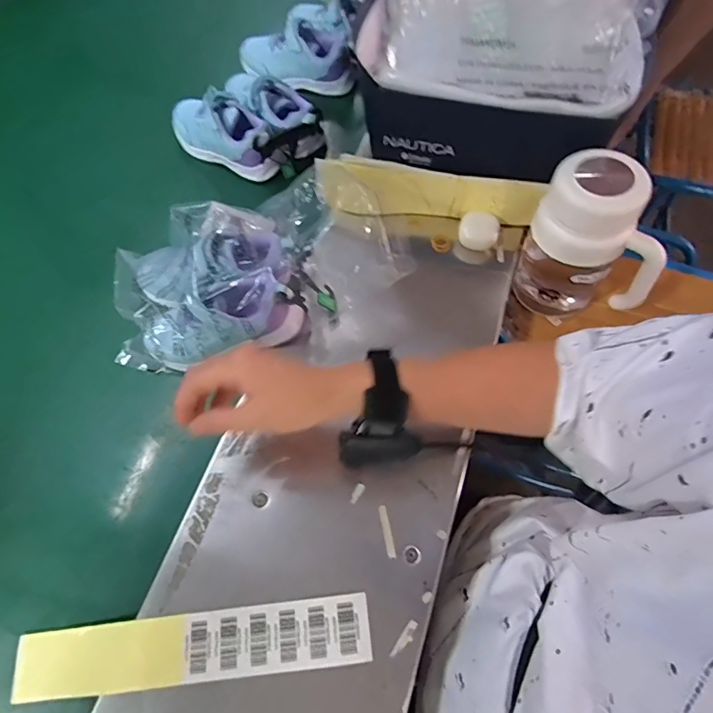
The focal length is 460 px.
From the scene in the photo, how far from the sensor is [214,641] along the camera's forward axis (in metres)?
0.390

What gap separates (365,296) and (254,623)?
15.47 inches

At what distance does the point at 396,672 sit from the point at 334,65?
2.460 ft

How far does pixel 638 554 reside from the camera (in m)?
0.262

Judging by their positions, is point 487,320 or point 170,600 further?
point 487,320

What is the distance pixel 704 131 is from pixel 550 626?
3.085ft

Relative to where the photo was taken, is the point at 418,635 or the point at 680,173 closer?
the point at 418,635

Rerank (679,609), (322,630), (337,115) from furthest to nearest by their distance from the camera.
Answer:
(337,115) → (322,630) → (679,609)

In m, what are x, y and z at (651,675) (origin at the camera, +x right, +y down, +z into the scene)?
(0.146, 0.158, 0.227)

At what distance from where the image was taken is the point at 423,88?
489 millimetres

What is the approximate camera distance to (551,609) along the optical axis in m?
0.342

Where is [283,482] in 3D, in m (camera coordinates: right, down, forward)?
(-0.072, 0.124, 0.449)

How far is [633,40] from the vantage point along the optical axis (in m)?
0.545

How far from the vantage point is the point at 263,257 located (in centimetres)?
50.0

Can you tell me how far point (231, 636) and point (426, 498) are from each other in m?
0.207

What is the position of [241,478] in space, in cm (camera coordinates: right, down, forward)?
(-11.3, 11.9, 44.7)

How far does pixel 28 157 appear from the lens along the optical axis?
691mm

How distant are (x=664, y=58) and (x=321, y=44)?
0.710m

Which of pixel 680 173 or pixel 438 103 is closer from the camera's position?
pixel 438 103

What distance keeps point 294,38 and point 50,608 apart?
0.751 meters

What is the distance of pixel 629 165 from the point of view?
442 millimetres

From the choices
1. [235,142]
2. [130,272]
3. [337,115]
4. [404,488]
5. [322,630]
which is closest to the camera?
[322,630]

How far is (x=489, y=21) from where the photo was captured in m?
0.590
